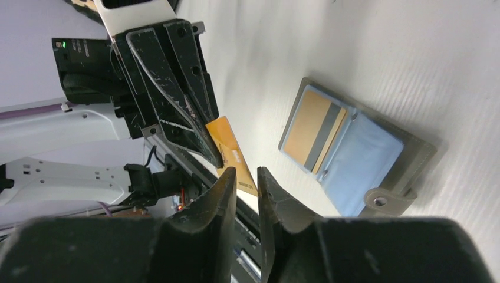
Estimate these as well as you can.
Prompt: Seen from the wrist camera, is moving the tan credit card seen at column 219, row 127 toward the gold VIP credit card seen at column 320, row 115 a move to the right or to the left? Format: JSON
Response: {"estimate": "right"}

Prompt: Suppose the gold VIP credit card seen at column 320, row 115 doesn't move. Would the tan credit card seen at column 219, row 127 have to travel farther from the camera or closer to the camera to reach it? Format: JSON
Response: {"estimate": "farther"}

